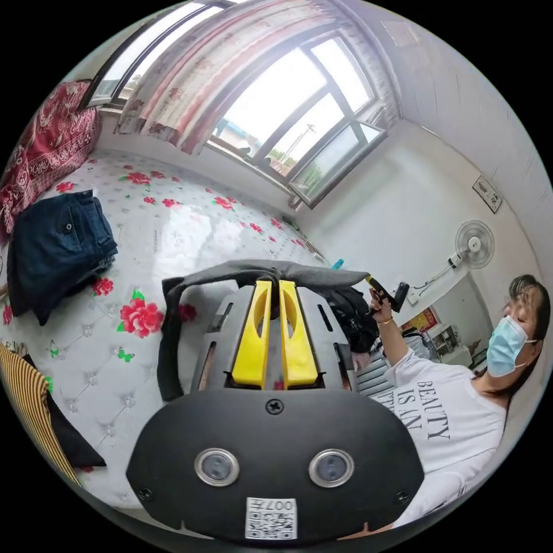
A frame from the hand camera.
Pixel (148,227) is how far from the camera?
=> Close to 0.609 m.
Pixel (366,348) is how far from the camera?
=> Close to 0.947 m.
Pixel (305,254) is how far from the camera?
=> Close to 1.819 m.
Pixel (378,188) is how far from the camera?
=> Close to 1.589 m.
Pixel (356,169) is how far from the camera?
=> Close to 1.724 m.
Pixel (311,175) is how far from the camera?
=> Close to 1.828 m.
